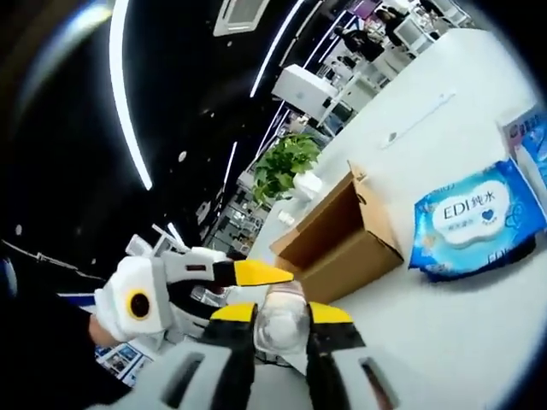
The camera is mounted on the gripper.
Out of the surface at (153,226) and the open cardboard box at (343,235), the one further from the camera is the surface at (153,226).
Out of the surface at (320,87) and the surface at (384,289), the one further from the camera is the surface at (320,87).
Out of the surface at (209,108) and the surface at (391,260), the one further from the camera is the surface at (209,108).
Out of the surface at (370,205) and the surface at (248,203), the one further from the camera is the surface at (248,203).
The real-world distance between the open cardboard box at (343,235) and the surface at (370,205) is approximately 150 mm.
